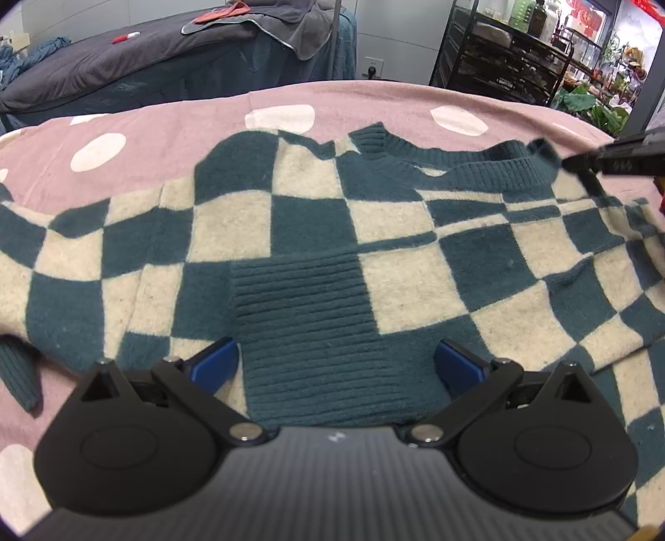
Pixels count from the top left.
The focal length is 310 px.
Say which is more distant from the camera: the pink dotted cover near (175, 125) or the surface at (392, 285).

the pink dotted cover near (175, 125)

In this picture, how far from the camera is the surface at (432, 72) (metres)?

approx. 1.095 m

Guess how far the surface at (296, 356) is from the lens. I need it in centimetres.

approx. 13.1 cm

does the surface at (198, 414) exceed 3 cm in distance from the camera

yes

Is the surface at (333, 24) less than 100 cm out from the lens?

yes

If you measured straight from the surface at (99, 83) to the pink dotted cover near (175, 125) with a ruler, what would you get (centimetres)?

approx. 70.3 cm

